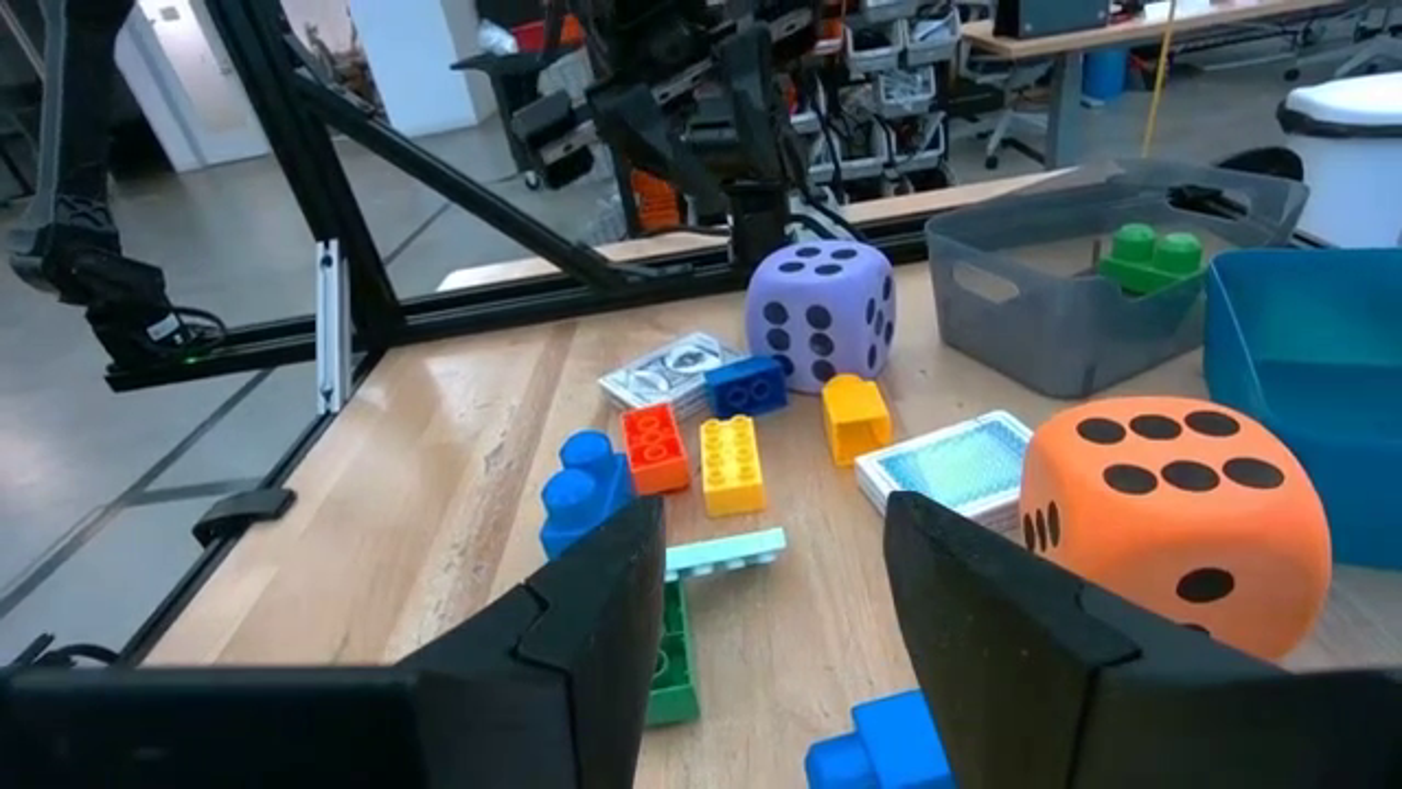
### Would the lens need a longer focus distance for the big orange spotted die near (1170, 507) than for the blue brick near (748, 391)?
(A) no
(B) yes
A

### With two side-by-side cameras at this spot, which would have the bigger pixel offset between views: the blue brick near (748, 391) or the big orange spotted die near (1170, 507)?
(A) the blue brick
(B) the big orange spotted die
B

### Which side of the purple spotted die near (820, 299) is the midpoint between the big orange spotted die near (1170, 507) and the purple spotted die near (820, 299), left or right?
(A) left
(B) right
B

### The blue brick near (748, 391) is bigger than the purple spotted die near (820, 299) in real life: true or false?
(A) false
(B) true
A

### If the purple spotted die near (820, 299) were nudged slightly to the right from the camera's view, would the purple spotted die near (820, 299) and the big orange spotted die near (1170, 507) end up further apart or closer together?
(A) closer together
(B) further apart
A

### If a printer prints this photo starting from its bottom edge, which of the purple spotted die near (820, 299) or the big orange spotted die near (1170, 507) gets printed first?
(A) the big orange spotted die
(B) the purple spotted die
A

